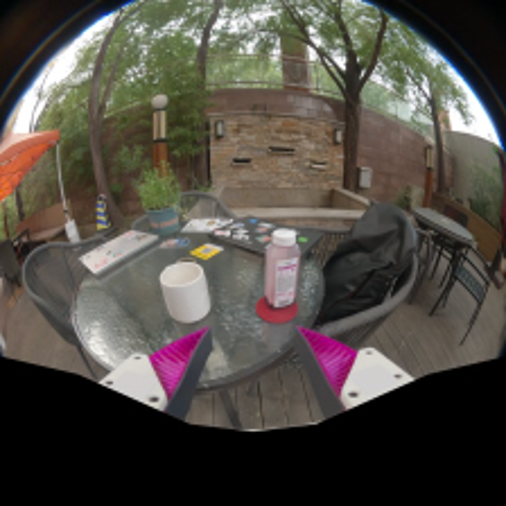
**Any idea which is longer in real life, the translucent plastic bottle or the potted plant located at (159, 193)?**
The potted plant

**In the wrist camera image, does the translucent plastic bottle need to be moved right or left to be at the potted plant?**
Left

**Tell me whether the potted plant has to head closer to the camera or farther from the camera to reach the translucent plastic bottle.**
Closer

